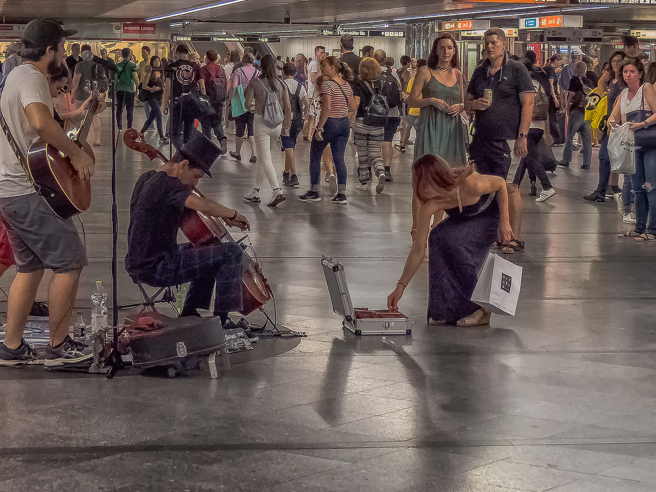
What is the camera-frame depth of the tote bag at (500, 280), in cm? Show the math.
Edge pixels: (509, 261), (491, 311)
Actual span across the line of sight ≈ 31.2 cm
Span in pixels = sqrt((509 - 491)^2 + (311 - 261)^2) = 53 px
Focal length ≈ 1070 px
Depth = focal length * actual span / span in pixels = 1070 * 31.2 / 53 = 629.9 cm
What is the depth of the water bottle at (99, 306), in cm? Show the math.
Edge pixels: (99, 280), (99, 330)
Actual span across the line of sight ≈ 27.8 cm
Span in pixels = 330 - 280 = 50 px
Depth = focal length * actual span / span in pixels = 1070 * 27.8 / 50 = 594.9 cm
